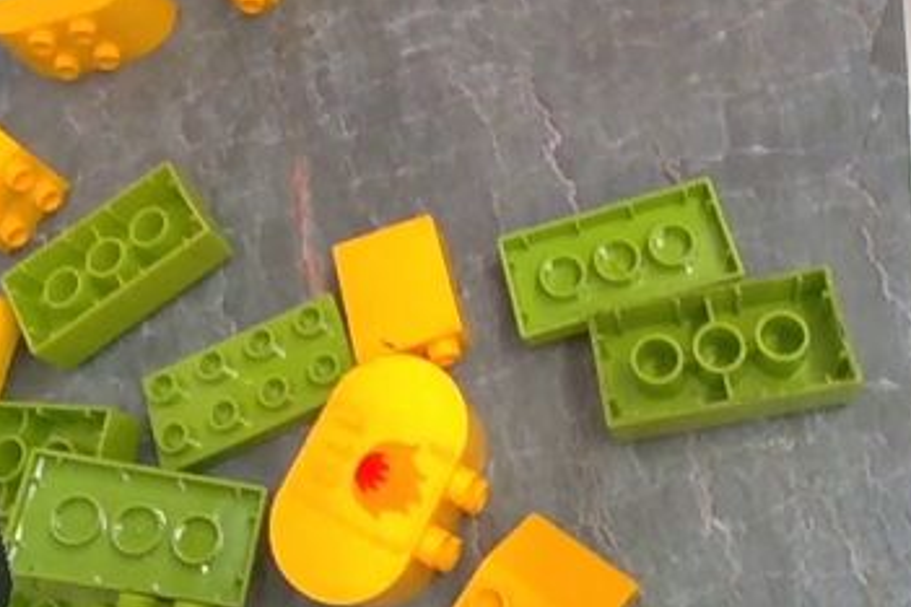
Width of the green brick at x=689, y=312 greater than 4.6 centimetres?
No
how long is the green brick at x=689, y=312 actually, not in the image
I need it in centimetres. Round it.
6
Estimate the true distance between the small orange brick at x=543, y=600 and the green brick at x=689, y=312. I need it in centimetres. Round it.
8
